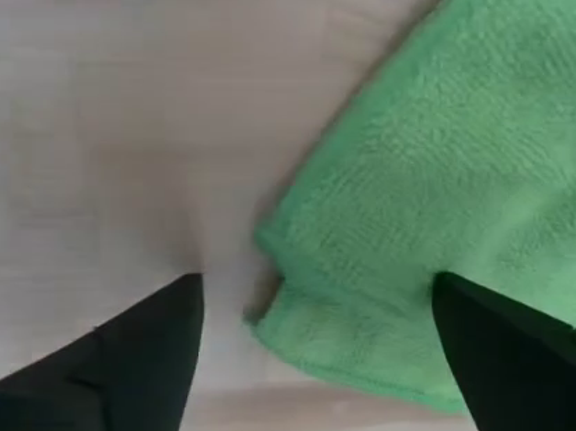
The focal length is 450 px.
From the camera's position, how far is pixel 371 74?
0.092 m

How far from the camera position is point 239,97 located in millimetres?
90

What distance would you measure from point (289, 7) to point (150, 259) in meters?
0.063

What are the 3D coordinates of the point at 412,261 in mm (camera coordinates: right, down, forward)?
(33, 12, 118)

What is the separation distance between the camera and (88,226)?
98 millimetres

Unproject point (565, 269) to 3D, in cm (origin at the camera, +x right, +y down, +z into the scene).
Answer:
(7.9, 1.5, 12.8)

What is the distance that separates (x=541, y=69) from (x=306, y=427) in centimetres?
12.8

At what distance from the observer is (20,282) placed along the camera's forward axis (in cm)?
10.3

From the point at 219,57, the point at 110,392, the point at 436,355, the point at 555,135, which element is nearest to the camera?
the point at 110,392

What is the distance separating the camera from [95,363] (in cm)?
6.3

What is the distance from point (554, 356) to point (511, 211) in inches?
2.17

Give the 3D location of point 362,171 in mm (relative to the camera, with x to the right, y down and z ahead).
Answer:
(17, -10, 103)

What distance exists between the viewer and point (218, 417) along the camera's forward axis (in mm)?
142

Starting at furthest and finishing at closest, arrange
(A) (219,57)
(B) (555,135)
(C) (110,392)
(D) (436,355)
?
1. (D) (436,355)
2. (B) (555,135)
3. (A) (219,57)
4. (C) (110,392)

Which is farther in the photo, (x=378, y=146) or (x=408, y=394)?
(x=408, y=394)

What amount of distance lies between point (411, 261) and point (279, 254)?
0.035 meters

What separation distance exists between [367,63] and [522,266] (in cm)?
7.5

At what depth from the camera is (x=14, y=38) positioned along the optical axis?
77mm

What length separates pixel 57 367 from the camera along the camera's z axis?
0.062 metres

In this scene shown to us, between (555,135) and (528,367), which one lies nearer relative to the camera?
(528,367)

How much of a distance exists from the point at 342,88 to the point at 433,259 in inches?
2.11

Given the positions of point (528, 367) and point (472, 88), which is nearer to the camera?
point (528, 367)

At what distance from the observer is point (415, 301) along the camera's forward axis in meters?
0.124
